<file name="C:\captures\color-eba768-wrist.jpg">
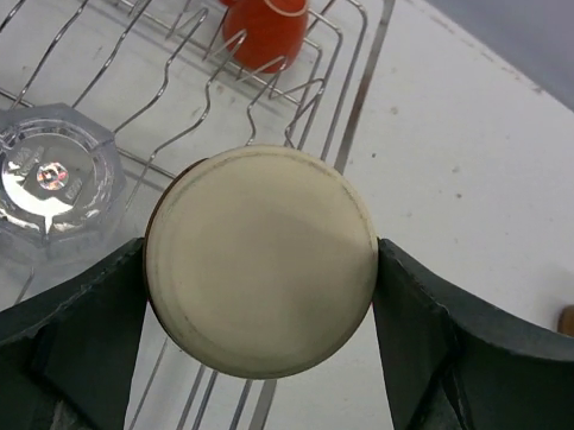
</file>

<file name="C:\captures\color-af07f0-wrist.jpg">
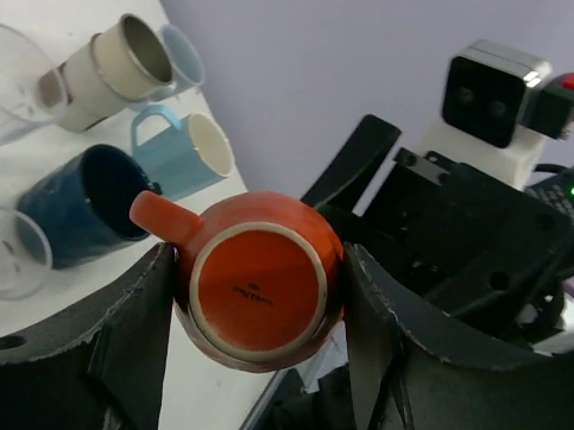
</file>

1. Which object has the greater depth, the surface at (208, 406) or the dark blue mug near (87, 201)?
The surface at (208, 406)
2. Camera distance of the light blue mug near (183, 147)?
About 19.1 inches
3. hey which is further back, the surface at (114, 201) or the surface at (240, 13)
The surface at (240, 13)
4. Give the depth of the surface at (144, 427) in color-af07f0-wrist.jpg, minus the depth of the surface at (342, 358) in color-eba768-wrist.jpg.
-10.3 inches
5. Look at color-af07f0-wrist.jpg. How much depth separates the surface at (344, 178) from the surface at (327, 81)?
About 22.6 inches
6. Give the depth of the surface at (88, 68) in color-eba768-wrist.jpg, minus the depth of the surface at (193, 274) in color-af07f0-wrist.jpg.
8.2 inches
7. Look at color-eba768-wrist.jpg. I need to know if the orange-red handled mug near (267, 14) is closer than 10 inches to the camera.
Nope
